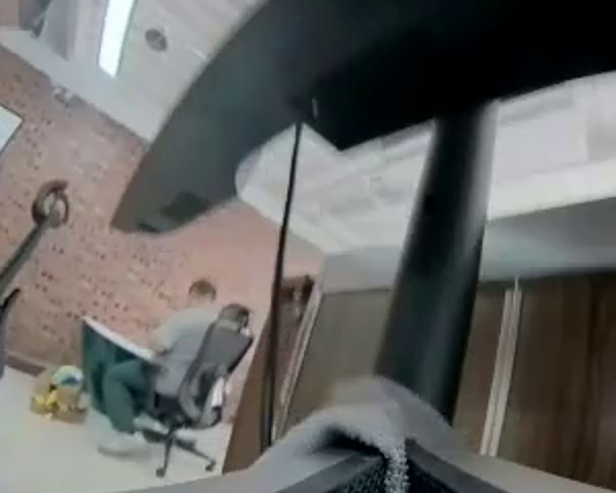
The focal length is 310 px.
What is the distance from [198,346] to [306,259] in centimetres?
283.4

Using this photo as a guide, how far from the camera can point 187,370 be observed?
205.4 cm

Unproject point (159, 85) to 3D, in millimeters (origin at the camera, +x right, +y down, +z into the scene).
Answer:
(-1757, -1809, 3414)

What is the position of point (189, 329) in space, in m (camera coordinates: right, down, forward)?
(-0.847, 0.564, 2.185)

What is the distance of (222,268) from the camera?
159.20 inches

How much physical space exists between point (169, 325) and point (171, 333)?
61mm

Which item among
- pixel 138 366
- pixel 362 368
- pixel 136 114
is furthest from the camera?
pixel 136 114

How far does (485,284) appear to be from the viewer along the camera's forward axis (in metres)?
0.34

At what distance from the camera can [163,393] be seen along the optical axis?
6.487 ft

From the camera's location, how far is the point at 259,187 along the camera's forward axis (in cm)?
451.7

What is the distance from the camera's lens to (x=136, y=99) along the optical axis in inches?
146.83

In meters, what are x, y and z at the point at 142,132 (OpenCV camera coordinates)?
(-1.985, -1.332, 3.615)

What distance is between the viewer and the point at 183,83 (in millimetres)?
3271

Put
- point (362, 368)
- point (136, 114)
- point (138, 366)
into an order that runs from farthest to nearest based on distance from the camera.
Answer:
point (136, 114) → point (138, 366) → point (362, 368)

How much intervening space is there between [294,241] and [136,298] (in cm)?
225.4

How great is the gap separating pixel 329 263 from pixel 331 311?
4.07 inches

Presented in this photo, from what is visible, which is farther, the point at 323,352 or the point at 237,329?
the point at 237,329

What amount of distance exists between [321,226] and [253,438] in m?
4.41

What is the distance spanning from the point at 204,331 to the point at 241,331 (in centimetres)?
26.0

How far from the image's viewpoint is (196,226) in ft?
12.82

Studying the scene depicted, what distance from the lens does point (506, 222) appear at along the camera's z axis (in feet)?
1.13

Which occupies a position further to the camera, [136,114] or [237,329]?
[136,114]
